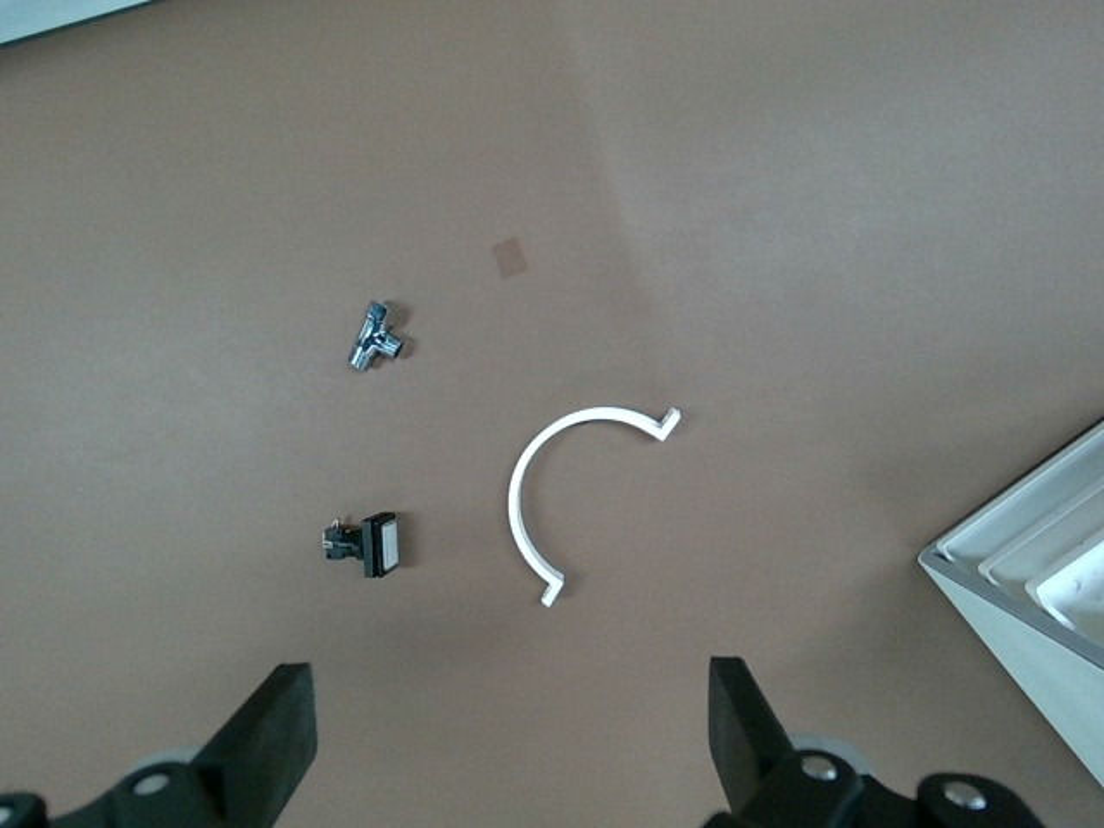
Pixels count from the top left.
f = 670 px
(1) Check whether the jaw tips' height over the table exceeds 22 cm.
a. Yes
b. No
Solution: a.
